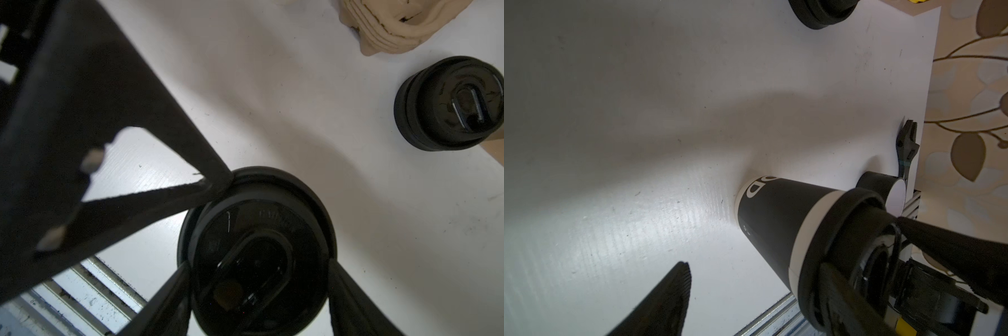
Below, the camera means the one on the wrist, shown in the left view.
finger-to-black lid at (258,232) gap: 0.8 inches.
